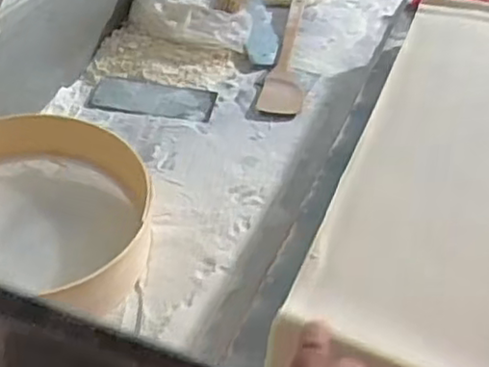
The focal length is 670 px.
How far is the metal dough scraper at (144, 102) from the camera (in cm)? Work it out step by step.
Edges: (91, 91), (213, 108)
Physical size ≈ 20.0 cm
Size in pixels = sqrt((213 - 91)^2 + (108 - 91)^2) = 123 px
Distance = focal length * physical size / size in pixels = 670 * 20.0 / 123 = 108.9 cm
